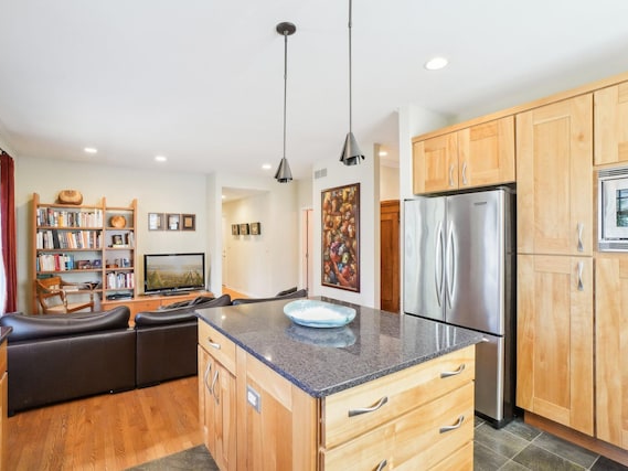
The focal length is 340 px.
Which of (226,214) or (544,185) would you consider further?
(226,214)

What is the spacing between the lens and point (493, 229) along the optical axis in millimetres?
2454

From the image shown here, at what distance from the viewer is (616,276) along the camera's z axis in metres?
2.07

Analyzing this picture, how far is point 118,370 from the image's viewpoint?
111 inches

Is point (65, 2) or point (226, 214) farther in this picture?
point (226, 214)

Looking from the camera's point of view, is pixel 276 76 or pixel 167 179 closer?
pixel 276 76

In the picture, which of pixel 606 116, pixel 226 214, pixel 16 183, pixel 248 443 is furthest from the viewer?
pixel 226 214

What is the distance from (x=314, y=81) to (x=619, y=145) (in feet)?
6.58

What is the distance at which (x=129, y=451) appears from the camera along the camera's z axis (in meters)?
2.13

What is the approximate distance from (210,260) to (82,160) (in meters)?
2.65

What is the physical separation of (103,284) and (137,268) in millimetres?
643

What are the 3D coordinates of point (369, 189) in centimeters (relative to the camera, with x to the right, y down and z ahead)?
(74, -62, 455)

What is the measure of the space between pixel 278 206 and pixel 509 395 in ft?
16.9

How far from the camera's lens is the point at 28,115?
3.21m

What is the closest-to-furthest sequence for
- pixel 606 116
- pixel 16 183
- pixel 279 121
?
pixel 606 116 < pixel 279 121 < pixel 16 183

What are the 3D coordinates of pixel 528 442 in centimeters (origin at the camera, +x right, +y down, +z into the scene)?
(144, 140, 232)

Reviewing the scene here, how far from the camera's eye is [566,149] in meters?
2.25

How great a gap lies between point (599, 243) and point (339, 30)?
2037 mm

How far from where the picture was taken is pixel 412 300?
2.99m

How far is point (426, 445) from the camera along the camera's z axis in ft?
4.63

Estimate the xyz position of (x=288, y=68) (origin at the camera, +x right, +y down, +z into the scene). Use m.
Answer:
(-0.19, -1.22, 2.45)

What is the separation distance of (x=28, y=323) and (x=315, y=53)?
292cm

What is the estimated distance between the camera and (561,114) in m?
2.27
